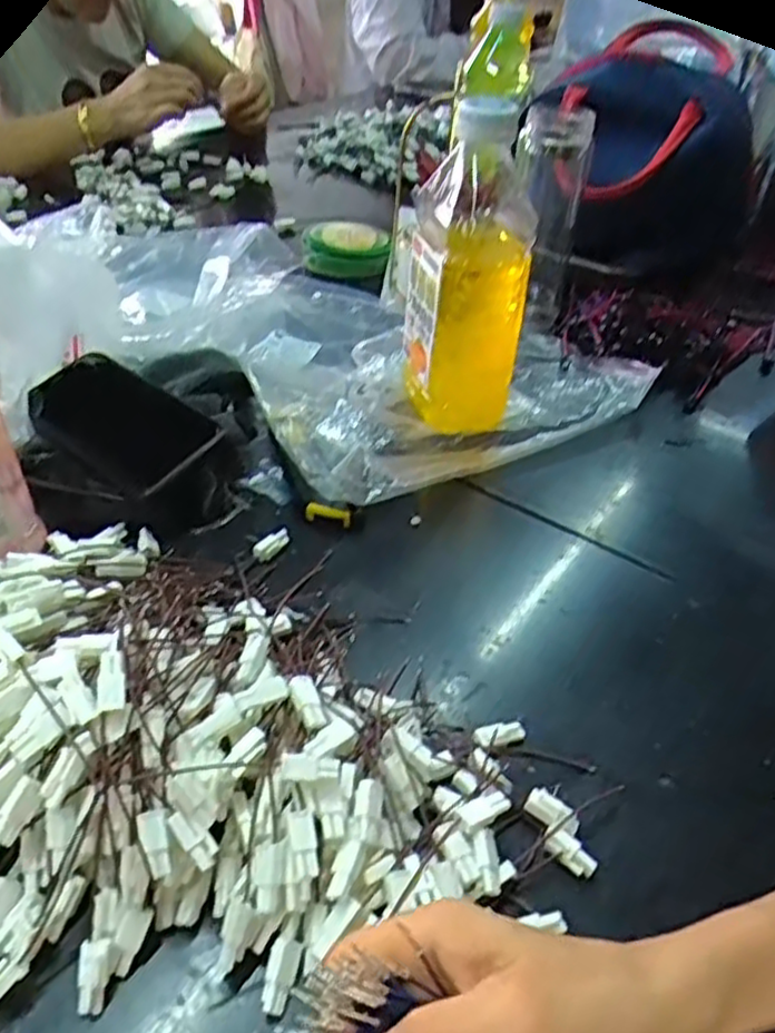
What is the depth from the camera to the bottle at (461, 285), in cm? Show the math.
Opposite edges: (486, 97), (449, 435)
Real span parallel to the image plane: about 24.9 cm
Span in the image = sqrt((486 - 449)^2 + (435 - 97)^2) = 340 px
Focal length: about 760 px
Distance = focal length * real span / span in the image = 760 * 24.9 / 340 = 55.7 cm
